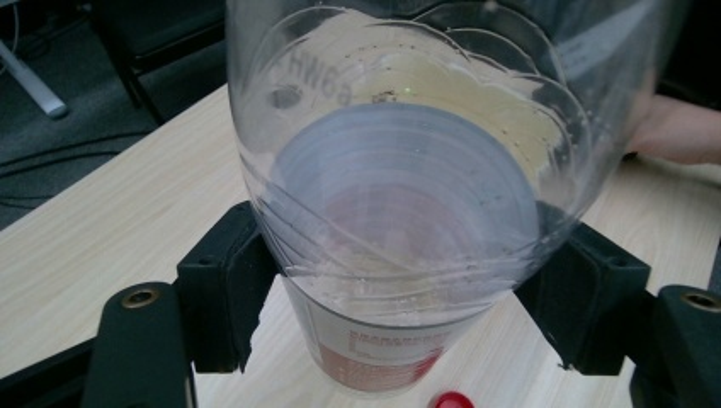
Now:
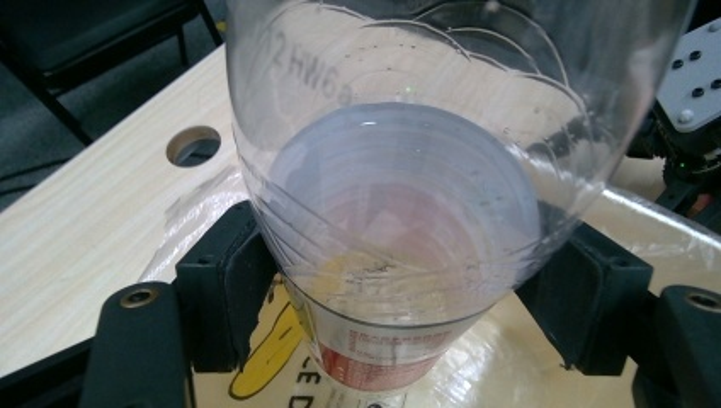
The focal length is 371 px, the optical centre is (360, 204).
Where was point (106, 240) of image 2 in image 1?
[229, 145]
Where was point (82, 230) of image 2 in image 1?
[213, 139]
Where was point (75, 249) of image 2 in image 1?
[210, 148]
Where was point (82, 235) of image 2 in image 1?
[213, 141]
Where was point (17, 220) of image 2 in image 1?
[172, 130]
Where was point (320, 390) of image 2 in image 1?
hidden
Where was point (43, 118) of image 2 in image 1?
[109, 98]
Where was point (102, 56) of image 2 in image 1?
[180, 47]
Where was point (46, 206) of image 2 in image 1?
[189, 124]
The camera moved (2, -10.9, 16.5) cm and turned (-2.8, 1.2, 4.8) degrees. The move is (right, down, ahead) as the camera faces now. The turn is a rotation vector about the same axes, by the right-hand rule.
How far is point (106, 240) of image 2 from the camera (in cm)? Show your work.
Same point in image 1: (229, 145)
Lens distortion: small
With the camera's turn undone = (229, 145) rotated by (2.8, -1.2, -4.8) degrees = (214, 137)
Parallax in x = 214 - 106 = 108 px
Pixels from centre = 214 - 360 = -146 px
Depth = (focal length × move right - pixels from centre × move ahead) / parallax = (371 × 2 - (-146) × 16.5) / 108 = (742 - (-2409)) / 108 = 3151 / 108 = 29.2 cm
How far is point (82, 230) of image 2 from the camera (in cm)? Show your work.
Same point in image 1: (213, 139)
Lens distortion: small
With the camera's turn undone = (213, 139) rotated by (2.8, -1.2, -4.8) degrees = (197, 133)
Parallax in x = 197 - 82 = 115 px
Pixels from centre = 197 - 360 = -163 px
Depth = (focal length × move right - pixels from centre × move ahead) / parallax = (371 × 2 - (-163) × 16.5) / 115 = (742 - (-2689.5)) / 115 = 3431.5 / 115 = 29.8 cm
